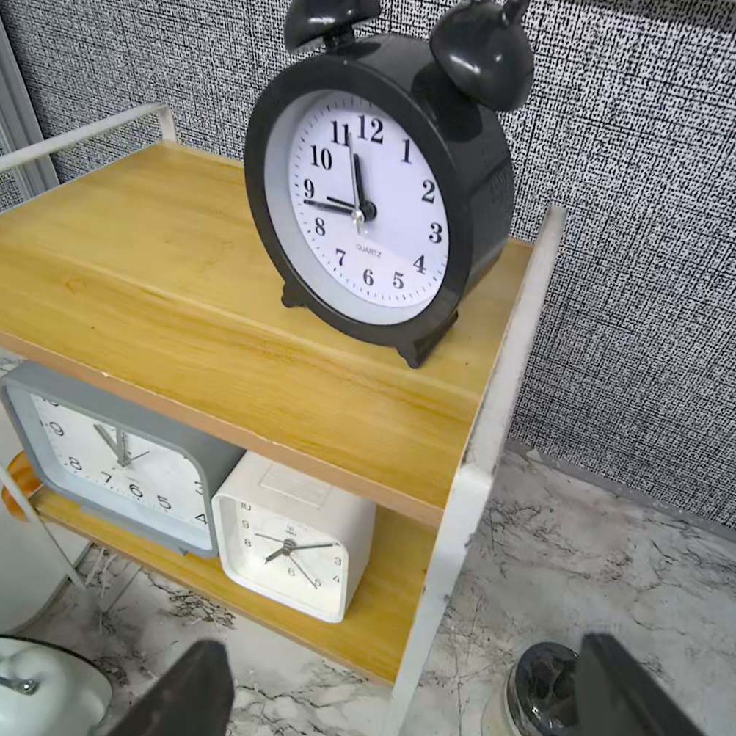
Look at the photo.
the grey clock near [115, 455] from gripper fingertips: 28.5 centimetres.
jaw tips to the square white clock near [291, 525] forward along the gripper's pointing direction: 15.8 centimetres.
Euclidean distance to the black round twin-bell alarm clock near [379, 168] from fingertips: 14.8 centimetres.
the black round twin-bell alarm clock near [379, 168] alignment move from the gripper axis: Left 1.0 centimetres, then up 7.5 centimetres.
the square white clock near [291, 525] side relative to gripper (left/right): Left.
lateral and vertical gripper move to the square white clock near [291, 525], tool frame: Left 6.7 centimetres, then down 10.5 centimetres.
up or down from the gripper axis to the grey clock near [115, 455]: Down.
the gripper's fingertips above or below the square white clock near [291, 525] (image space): Below.
